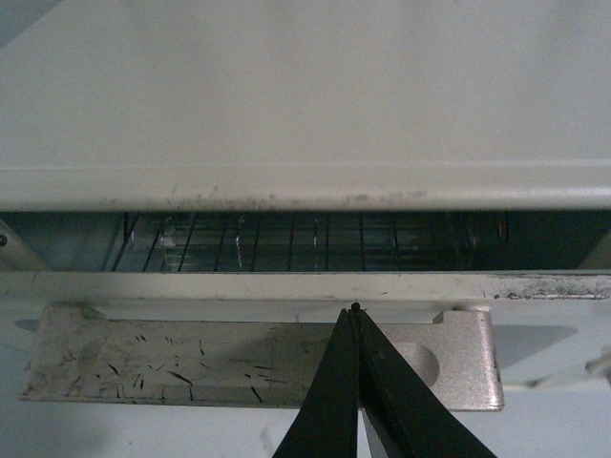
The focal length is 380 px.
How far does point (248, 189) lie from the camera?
106 mm

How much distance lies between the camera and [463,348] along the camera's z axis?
0.098 metres

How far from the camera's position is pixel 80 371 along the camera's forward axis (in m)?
0.101

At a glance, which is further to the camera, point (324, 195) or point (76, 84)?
point (76, 84)

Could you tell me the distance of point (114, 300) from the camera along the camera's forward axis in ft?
0.344

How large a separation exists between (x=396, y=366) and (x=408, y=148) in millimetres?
65

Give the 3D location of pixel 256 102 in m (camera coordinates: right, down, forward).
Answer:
(-0.017, -0.046, 0.132)

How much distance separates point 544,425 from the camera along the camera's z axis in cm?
23.2

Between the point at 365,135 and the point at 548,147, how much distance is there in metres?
0.053

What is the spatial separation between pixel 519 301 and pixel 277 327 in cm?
6.5

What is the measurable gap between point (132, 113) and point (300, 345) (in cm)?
9.7

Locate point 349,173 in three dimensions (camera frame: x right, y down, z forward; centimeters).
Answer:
(1.2, -1.7, 10.7)

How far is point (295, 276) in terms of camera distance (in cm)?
10.3

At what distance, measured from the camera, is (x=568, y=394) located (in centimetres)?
24.1

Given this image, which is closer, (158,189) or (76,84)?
(158,189)

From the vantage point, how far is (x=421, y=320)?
0.110 metres

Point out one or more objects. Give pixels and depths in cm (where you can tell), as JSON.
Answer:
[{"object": "wire rack", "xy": [286, 244]}, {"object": "flat bar handle", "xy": [191, 358], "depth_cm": 10.1}]
